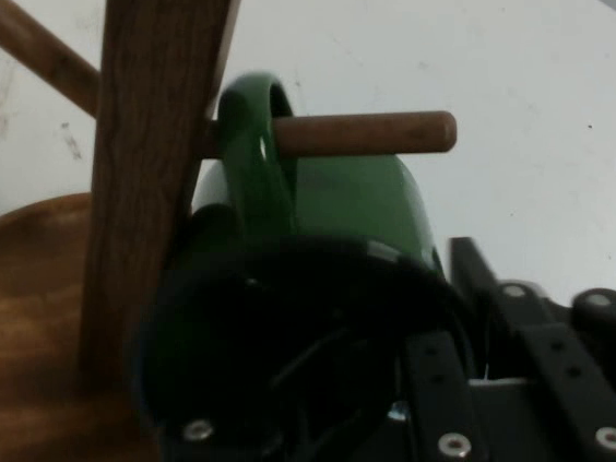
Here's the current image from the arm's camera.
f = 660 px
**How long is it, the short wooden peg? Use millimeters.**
45

